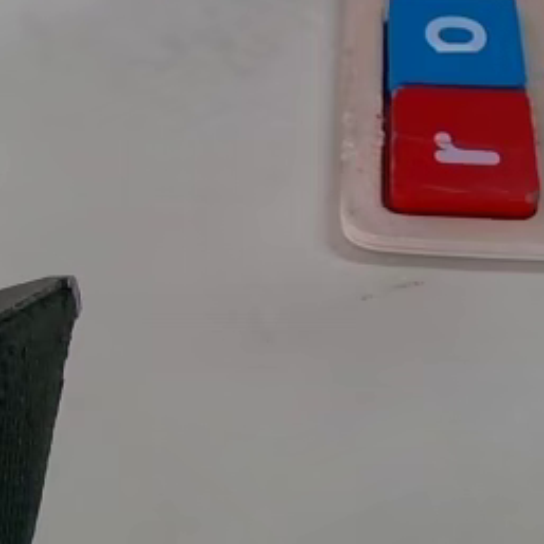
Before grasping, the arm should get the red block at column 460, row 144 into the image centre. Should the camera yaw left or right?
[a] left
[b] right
b
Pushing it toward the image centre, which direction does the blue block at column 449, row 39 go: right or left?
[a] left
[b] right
a
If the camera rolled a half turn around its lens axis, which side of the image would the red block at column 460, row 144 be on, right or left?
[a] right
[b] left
b
